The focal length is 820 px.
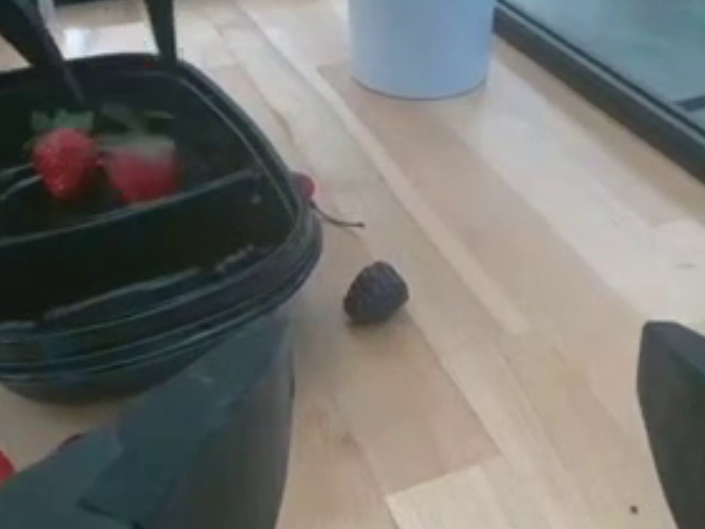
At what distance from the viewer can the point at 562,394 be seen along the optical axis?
0.322 m

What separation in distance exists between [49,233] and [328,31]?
0.342 meters

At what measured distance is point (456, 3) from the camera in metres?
0.491

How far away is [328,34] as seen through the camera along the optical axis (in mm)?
617

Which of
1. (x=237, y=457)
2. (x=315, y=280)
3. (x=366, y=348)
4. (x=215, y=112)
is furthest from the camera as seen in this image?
(x=215, y=112)

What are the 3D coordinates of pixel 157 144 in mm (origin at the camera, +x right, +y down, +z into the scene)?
(-102, -63, 431)

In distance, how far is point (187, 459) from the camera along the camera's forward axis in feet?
0.233

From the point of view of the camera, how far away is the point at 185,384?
85mm

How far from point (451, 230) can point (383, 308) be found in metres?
0.080

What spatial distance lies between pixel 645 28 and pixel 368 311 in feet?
9.156

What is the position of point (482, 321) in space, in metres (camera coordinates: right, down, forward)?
(0.057, 0.024, 0.357)

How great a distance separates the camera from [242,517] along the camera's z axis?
8.9 cm

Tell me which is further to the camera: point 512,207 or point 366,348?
point 512,207

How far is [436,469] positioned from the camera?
0.293m

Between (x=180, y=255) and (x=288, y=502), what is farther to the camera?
(x=180, y=255)

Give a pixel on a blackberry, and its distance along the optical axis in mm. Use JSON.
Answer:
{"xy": [378, 293], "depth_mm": 348}

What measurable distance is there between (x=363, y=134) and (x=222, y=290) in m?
0.222

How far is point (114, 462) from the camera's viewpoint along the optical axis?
6.9 centimetres
